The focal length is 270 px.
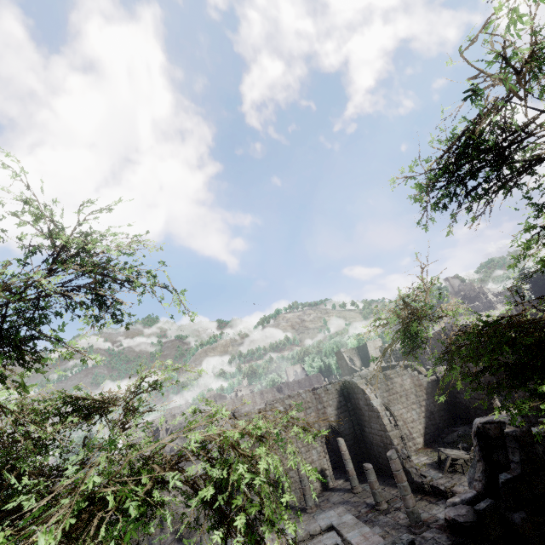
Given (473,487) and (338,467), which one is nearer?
(473,487)

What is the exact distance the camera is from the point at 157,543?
18.9 meters

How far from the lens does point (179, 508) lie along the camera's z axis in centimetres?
2494

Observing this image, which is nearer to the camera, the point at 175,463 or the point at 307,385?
the point at 175,463

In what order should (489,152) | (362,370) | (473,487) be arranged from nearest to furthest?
1. (489,152)
2. (473,487)
3. (362,370)

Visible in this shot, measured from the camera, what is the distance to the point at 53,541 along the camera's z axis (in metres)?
1.67

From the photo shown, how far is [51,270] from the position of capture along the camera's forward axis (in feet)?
9.56

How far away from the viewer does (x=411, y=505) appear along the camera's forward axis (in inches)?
522

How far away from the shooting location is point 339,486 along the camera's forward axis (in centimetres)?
2098

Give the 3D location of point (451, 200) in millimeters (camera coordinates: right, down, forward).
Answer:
(1971, -791, 2996)

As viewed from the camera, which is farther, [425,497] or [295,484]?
[295,484]

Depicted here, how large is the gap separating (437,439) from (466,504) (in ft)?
77.2

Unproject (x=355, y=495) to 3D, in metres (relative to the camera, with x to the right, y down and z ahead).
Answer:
(5.70, 15.30, 18.72)

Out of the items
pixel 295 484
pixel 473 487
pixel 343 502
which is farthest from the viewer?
pixel 295 484

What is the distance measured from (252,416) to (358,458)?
31.0 ft

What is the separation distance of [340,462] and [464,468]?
955 centimetres

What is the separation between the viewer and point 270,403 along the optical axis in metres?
31.6

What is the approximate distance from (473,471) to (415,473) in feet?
46.7

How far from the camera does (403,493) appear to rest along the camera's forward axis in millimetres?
13516

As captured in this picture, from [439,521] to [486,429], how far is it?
11.4m

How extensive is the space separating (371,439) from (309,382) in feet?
168

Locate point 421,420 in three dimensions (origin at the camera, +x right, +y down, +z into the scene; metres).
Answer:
(13.45, 13.37, 24.66)

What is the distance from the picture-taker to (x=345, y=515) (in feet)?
51.9
